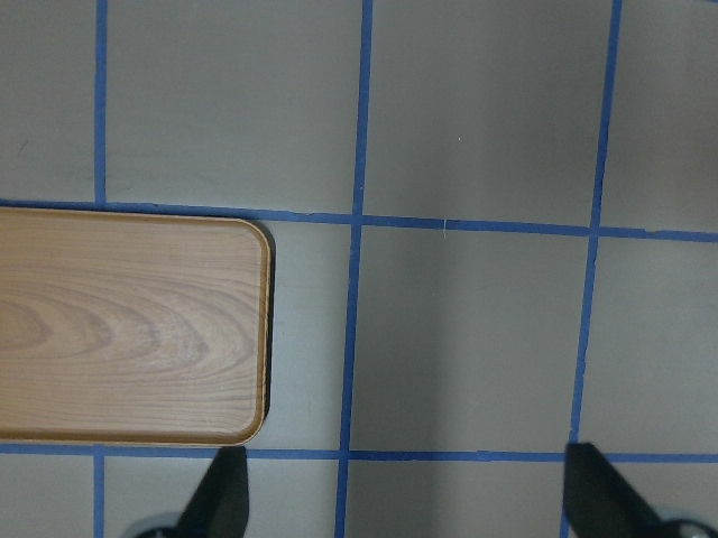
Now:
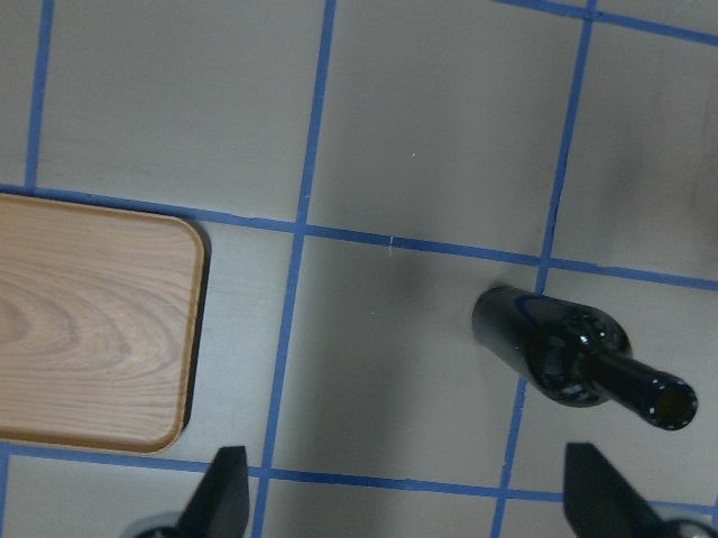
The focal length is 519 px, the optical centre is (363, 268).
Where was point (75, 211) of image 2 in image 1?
[145, 221]
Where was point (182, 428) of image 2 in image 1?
[263, 418]
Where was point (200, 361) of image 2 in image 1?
[273, 354]
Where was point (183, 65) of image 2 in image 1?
[234, 73]
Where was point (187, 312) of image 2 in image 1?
[258, 308]
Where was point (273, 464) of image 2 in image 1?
[350, 446]
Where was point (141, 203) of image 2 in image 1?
[206, 208]
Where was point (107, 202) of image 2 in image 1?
[174, 210]
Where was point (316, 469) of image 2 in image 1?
[391, 447]
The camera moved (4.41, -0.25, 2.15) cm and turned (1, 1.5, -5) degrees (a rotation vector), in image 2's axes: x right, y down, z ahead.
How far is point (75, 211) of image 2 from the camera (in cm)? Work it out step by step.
Match in image 1: (145, 221)
Lens distortion: small
Without the rotation = (145, 221) rotated by (-1, -1.5, 5) degrees = (134, 210)
Disparity in x = 134 − 75 = 59 px
Pixels from centre = 134 − 363 = -229 px
Depth = (focal length × move right − pixels from centre × move ahead) / disparity = (519 × 4.41 − (-229) × 2.15) / 59 = (2288.79 − (-492.35)) / 59 = 2781.14 / 59 = 47.1 cm
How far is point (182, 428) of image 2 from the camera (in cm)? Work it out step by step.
Match in image 1: (263, 418)
Lens distortion: small
Without the rotation = (263, 418) rotated by (-1, -1.5, 5) degrees = (235, 419)
Disparity in x = 235 − 182 = 53 px
Pixels from centre = 235 − 363 = -128 px
Depth = (focal length × move right − pixels from centre × move ahead) / disparity = (519 × 4.41 − (-128) × 2.15) / 53 = (2288.79 − (-275.2)) / 53 = 2563.99 / 53 = 48.4 cm
